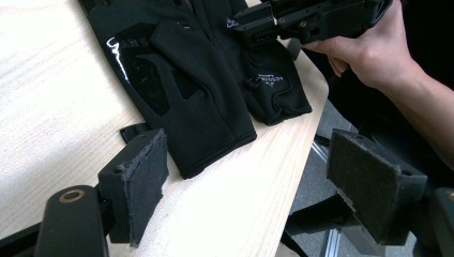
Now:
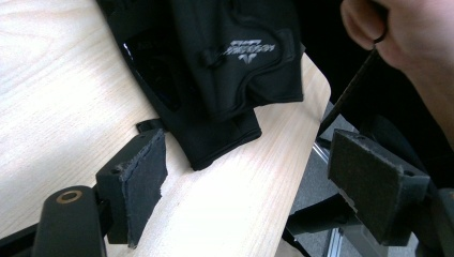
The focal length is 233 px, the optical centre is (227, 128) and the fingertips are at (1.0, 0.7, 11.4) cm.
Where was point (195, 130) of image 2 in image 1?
[185, 135]
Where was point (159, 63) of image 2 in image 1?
[145, 63]
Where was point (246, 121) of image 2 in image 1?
[240, 124]
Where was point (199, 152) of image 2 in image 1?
[190, 159]
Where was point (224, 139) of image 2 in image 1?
[217, 144]
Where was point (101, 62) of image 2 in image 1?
[80, 63]
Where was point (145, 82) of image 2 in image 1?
[129, 84]
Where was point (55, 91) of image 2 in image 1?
[27, 95]
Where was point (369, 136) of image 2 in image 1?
[368, 136]
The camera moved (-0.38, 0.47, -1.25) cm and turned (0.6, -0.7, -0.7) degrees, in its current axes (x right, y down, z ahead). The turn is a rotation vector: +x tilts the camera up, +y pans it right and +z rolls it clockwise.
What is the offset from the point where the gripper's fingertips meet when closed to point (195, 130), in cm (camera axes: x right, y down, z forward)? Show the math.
Match in image 1: (185, 135)
Lens distortion: small
Without the rotation = (185, 135) rotated by (-0.6, 0.7, 0.7) degrees = (188, 137)
Shift in x = 188 - 195 = -7 px, too small to triangulate
Depth by eye: about 17.9 cm
Right of the camera = (x - centre x) * depth / focal length = (195 - 227) * 17.9 / 233 = -2.5 cm
Down from the camera = (y - centre y) * depth / focal length = (130 - 128) * 17.9 / 233 = 0.2 cm
From the fingertips = (right, down, depth) - fingertips = (-2.5, 0.2, 17.9) - (1.0, 0.7, 11.4) = (-3.5, -0.5, 6.5) cm
Is that point where the fingertips would close? no
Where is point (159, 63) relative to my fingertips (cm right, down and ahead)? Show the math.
Match in image 1: (145, 63)
Lens distortion: small
Without the rotation = (145, 63) rotated by (-0.6, 0.7, 0.7) degrees = (149, 65)
Shift in x = 149 - 159 = -10 px
Pixels from centre = 149 - 227 = -78 px
Depth = (focal length * move right - pixels from centre * move ahead) / shift = (233 * (-0.38) - (-78) * (-1.25)) / (-10) = (-88.54 - 97.5) / (-10) = -186.04 / (-10) = 18.6 cm
Right of the camera = (x - centre x) * depth / focal length = (159 - 227) * 18.6 / 233 = -5.4 cm
Down from the camera = (y - centre y) * depth / focal length = (63 - 128) * 18.6 / 233 = -5.2 cm
From the fingertips = (right, down, depth) - fingertips = (-5.4, -5.2, 18.6) - (1.0, 0.7, 11.4) = (-6.4, -5.9, 7.2) cm
Is that point where the fingertips would close? no
